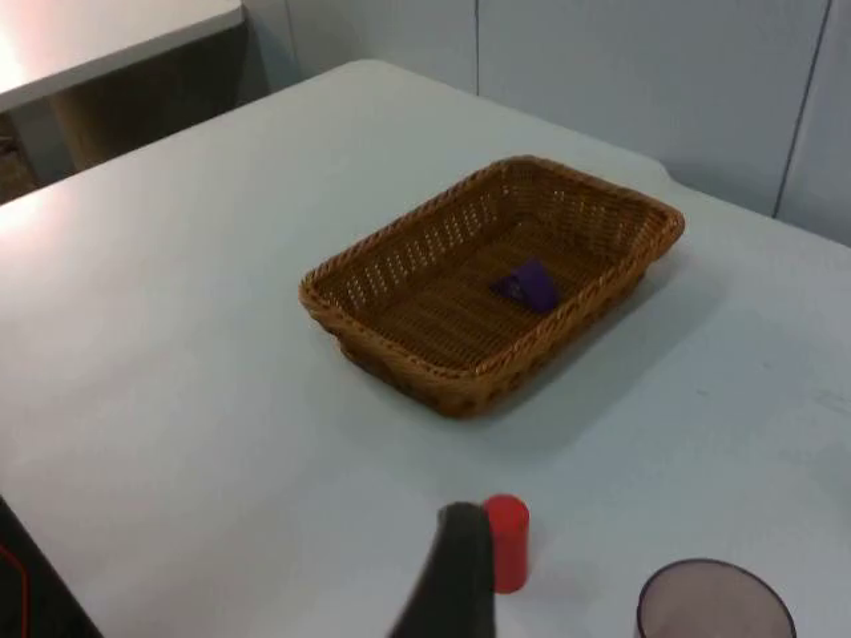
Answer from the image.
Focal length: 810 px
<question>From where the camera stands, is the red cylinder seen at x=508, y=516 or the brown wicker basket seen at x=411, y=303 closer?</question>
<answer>the red cylinder</answer>
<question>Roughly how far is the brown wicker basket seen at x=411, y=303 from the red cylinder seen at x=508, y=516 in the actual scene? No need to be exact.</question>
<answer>290mm</answer>
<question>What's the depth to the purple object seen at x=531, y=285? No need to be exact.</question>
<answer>689mm</answer>
